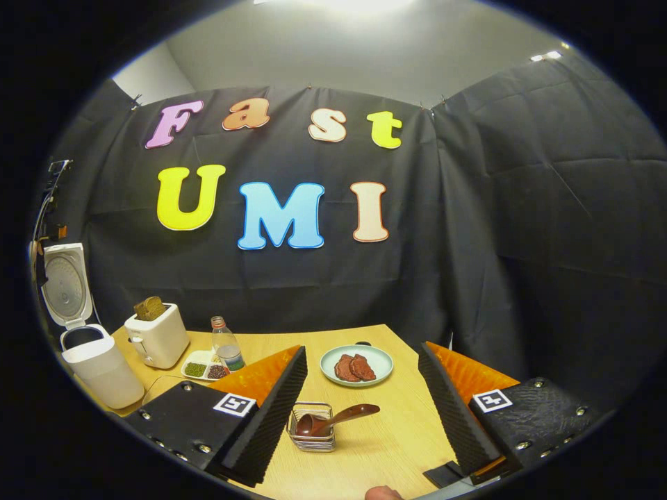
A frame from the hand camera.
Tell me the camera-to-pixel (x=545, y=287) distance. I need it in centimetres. It's roughly 49.0 cm from the lens.
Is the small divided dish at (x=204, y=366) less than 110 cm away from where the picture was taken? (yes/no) yes
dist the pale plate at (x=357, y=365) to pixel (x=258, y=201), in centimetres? Around 76.3 cm, point to point.
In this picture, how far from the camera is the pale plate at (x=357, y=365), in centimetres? That's 51.4 cm.
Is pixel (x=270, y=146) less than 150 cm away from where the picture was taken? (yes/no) yes
